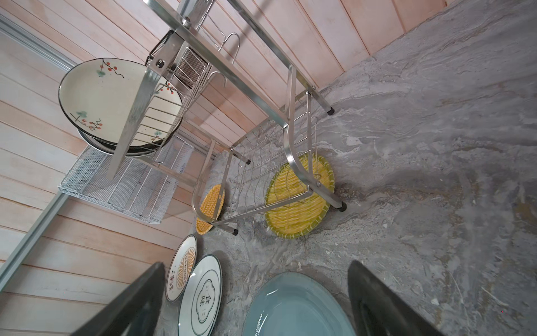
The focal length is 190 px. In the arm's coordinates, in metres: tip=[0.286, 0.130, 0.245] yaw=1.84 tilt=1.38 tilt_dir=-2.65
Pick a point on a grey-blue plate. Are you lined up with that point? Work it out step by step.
Grey-blue plate: at (290, 305)
Where the gripper would land, going straight down: (412, 326)
Error right in the picture ≈ -0.155 m
Error up in the picture ≈ 0.040 m
Picture right, in the arm's axes = (cos(yaw), sin(yaw)) = (cos(1.84), sin(1.84)) = (-0.266, 0.964)
Picture up, in the arm's axes = (-sin(yaw), cos(yaw)) = (-0.964, -0.266)
Move = error right × picture right + error up × picture up = -0.155 × (-0.266, 0.964) + 0.040 × (-0.964, -0.266) = (0.003, -0.160) m
Goal = tip + move = (0.286, 0.130) + (0.003, -0.160) = (0.289, -0.030) m
Length of the move = √(0.003² + (-0.160)²) = 0.160 m
Lined up (within 0.02 m)? 0.160 ≥ 0.02, so no
